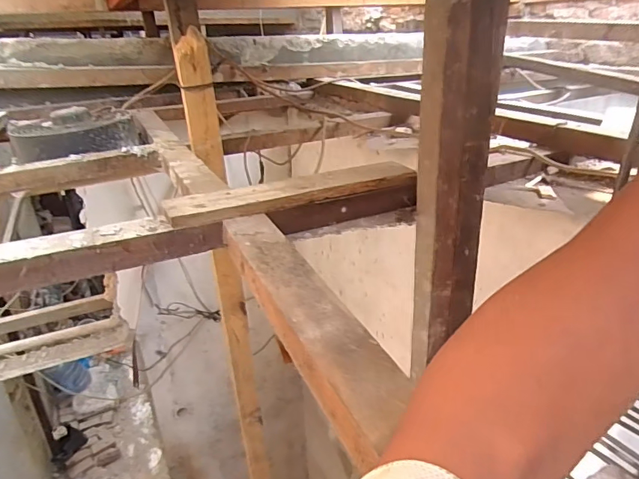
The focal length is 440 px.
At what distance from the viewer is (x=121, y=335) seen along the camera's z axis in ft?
6.08

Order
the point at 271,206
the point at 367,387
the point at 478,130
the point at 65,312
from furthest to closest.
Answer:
the point at 65,312
the point at 478,130
the point at 271,206
the point at 367,387

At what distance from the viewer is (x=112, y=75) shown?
4.640 feet

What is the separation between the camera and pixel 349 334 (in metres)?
0.40

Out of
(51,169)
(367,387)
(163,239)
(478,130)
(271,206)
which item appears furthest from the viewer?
(51,169)

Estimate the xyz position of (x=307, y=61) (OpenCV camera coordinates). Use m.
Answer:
(-0.046, -0.705, 1.751)

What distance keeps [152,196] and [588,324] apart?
61.20 inches

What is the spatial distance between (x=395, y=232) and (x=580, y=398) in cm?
116.8

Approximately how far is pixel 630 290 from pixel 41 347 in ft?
6.79

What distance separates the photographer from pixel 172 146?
1.01 meters

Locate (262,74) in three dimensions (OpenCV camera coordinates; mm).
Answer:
(-201, -587, 1571)

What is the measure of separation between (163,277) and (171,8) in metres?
1.17

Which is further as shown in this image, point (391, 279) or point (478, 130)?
point (391, 279)

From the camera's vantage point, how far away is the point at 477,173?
69.7cm

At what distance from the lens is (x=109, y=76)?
1413mm

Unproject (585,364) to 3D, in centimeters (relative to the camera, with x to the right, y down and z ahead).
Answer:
(13.6, 6.3, 22.5)

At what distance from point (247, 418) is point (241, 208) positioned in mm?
914

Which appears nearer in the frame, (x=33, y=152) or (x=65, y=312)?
(x=33, y=152)

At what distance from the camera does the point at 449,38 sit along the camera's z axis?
0.60 meters

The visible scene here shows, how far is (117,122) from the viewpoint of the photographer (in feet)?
3.50

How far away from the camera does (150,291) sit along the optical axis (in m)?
1.81

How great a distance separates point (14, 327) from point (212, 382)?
3.167 feet

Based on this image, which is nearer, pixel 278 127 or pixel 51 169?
pixel 51 169
